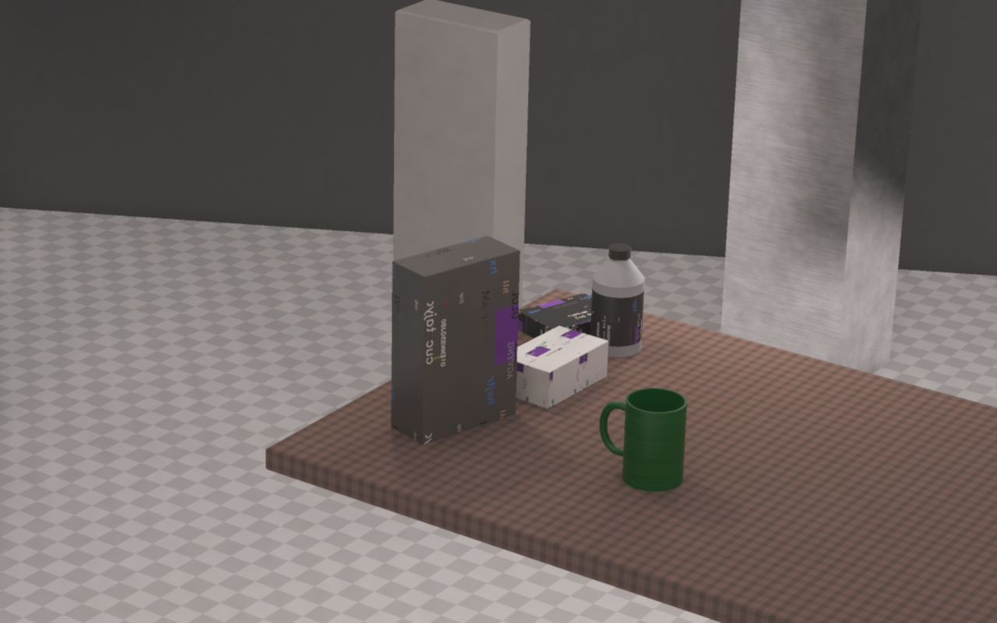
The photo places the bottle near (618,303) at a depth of 3.3 m.
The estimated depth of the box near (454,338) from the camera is 3.1 m.
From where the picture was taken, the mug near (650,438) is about 3.0 m away.
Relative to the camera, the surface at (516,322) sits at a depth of 3.1 m.
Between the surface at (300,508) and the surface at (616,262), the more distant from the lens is the surface at (300,508).
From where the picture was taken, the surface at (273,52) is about 6.1 m away.
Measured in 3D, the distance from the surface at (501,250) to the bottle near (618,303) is 0.3 m.
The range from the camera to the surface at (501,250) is 3.1 m.
